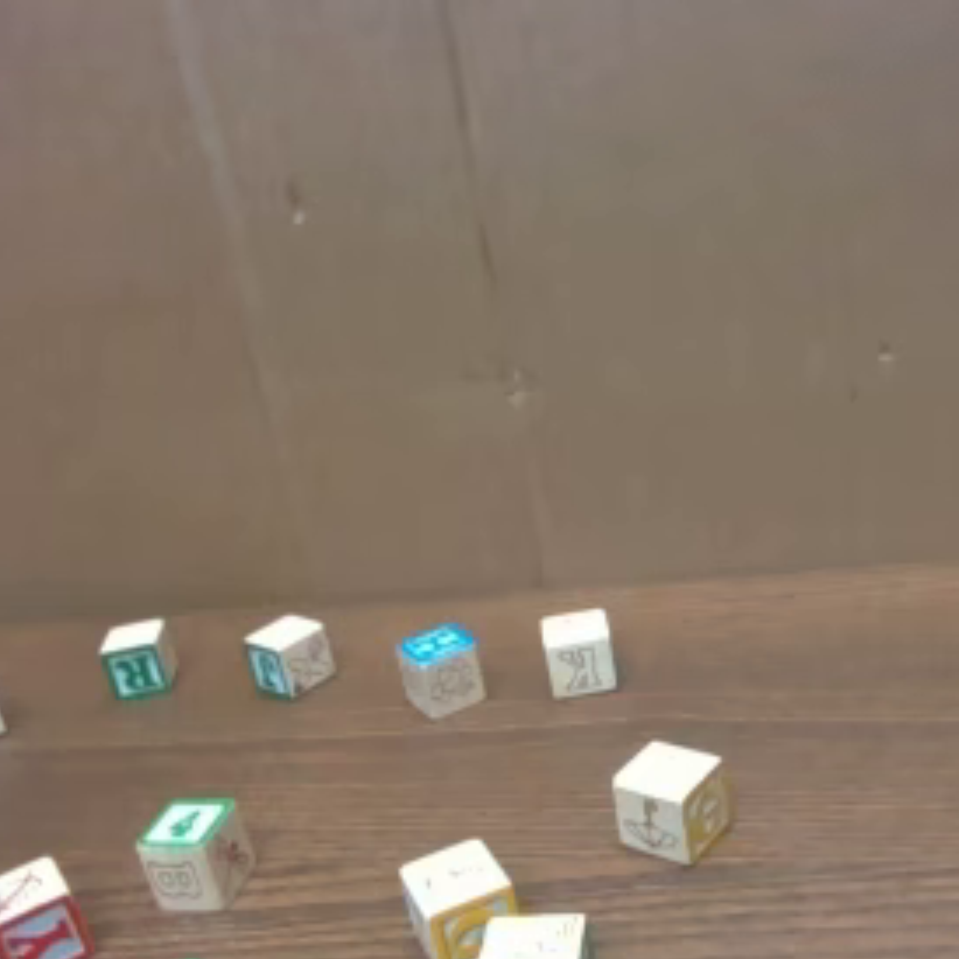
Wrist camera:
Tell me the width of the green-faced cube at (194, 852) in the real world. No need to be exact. It measures about 42mm.
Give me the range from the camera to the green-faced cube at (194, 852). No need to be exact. Depth: 417mm.
